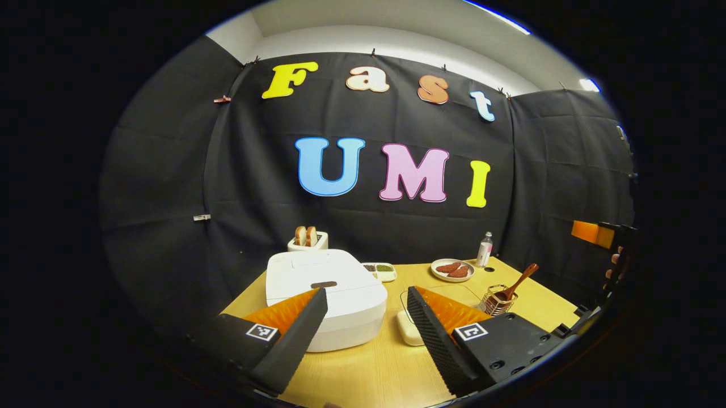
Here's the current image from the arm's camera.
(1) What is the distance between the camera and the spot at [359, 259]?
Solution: 81.4 cm
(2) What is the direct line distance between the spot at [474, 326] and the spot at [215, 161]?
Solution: 103.9 cm
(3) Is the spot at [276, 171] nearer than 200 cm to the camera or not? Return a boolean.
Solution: true
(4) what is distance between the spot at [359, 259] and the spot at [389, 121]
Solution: 74.2 cm
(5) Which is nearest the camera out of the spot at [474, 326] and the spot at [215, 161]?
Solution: the spot at [474, 326]
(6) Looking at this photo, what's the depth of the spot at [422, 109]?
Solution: 75.2 cm
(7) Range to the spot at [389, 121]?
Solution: 74.7 cm
